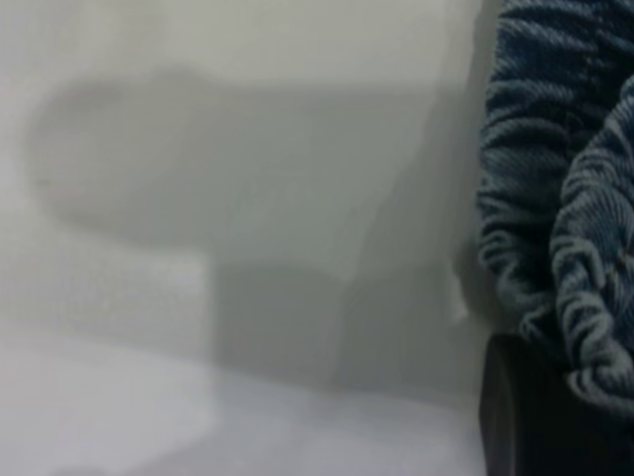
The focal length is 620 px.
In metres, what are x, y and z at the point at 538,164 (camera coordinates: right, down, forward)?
(0.044, -0.015, 0.125)

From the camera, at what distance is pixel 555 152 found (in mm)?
126

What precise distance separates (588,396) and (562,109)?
0.058 meters

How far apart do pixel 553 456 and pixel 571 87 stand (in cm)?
7.6

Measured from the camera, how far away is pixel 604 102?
0.127 m

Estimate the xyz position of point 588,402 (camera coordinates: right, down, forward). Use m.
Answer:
(0.043, 0.026, 0.099)

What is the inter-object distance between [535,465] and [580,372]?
31 millimetres

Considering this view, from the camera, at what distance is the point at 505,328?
0.157 metres

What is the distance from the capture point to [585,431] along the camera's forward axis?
0.093 meters

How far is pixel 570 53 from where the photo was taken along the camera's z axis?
12.7 centimetres

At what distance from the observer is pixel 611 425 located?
0.305ft

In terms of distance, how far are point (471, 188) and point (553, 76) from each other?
35mm

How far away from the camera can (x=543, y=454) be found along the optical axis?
84 millimetres

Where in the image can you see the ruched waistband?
(571, 195)

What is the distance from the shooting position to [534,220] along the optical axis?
12.4 cm
